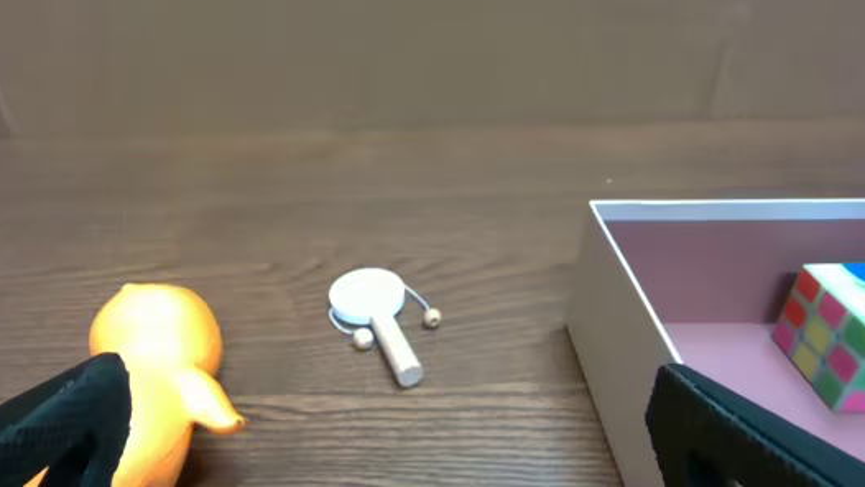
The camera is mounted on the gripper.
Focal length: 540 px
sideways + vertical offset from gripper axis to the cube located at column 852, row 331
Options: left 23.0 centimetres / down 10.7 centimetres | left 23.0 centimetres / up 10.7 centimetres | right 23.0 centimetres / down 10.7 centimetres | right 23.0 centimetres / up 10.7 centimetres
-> right 23.0 centimetres / down 10.7 centimetres
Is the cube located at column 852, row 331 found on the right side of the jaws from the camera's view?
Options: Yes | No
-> Yes
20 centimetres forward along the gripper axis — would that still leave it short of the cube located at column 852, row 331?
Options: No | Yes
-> No
